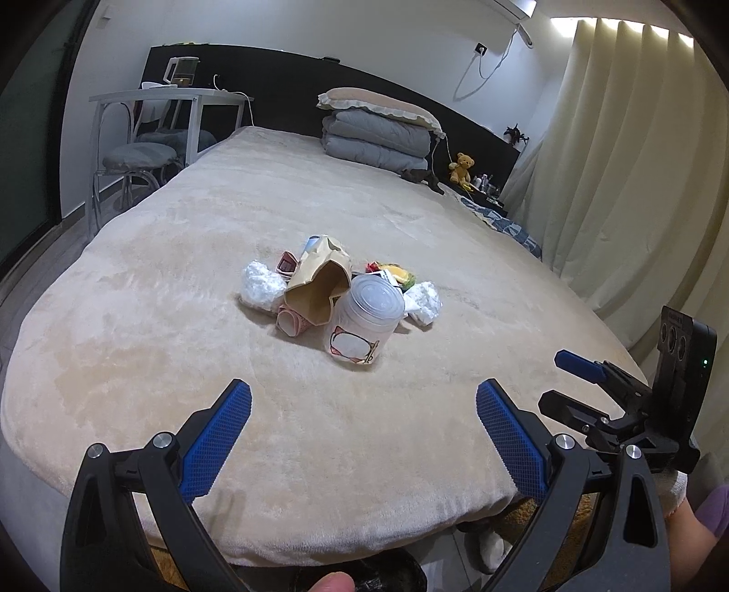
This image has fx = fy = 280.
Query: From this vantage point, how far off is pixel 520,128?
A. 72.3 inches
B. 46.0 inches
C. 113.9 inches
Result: A. 72.3 inches
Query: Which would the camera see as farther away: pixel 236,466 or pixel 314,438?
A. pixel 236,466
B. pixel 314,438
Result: B. pixel 314,438
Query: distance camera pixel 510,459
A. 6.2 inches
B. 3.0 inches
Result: B. 3.0 inches
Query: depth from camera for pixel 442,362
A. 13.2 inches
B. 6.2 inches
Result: A. 13.2 inches
